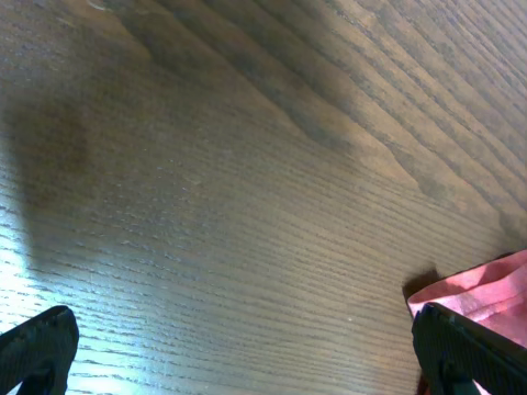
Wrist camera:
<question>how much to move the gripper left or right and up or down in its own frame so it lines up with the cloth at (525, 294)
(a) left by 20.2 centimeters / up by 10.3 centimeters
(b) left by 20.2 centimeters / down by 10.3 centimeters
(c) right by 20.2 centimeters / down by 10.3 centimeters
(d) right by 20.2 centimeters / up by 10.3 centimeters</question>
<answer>c</answer>
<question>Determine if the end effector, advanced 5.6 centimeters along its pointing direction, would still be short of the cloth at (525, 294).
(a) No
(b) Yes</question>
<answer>b</answer>
